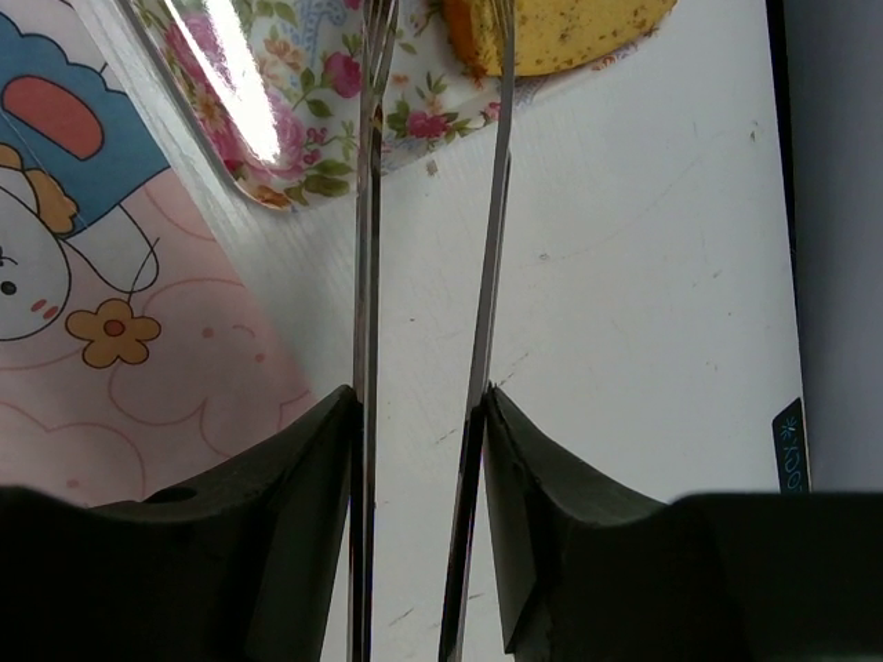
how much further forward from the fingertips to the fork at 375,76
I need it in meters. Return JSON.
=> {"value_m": 0.126}
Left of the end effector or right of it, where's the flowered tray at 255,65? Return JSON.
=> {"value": "left"}
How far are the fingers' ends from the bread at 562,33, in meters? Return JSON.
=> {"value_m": 0.157}
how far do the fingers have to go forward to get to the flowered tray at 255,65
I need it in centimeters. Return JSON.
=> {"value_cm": 11.0}
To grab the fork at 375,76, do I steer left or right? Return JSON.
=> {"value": "left"}
